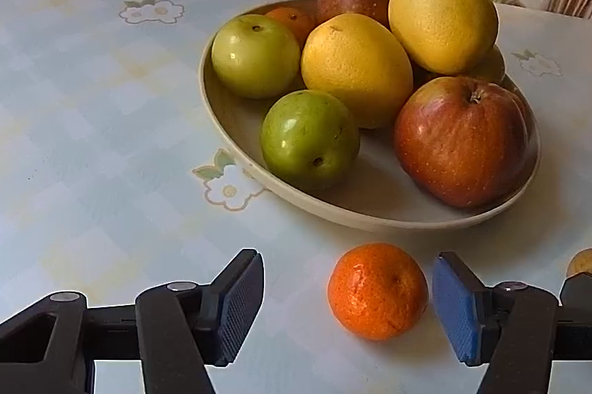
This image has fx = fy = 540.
check: width of the loose mandarin < 26 millimeters?
No.
Find the depth of the loose mandarin. No need to be exact.
About 192 millimeters.
